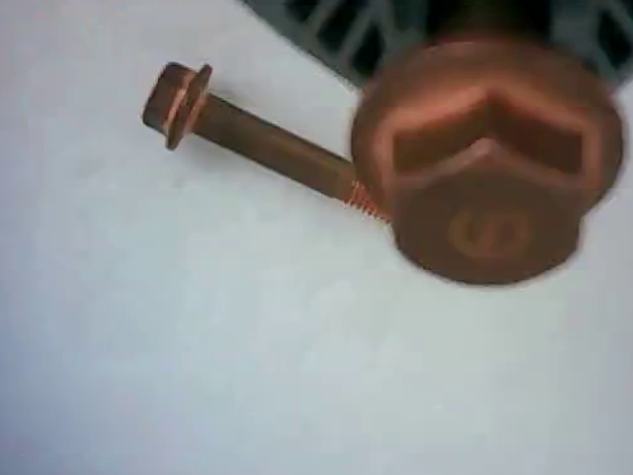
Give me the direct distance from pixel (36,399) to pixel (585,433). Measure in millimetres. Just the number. 269
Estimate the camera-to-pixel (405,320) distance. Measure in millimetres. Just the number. 286
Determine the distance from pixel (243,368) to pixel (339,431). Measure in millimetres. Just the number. 56
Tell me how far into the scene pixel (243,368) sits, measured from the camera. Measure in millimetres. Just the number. 291
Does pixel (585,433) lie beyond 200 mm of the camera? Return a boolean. true
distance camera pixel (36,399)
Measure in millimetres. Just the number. 297
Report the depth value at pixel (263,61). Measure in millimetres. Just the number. 296
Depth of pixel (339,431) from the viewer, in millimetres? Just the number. 286
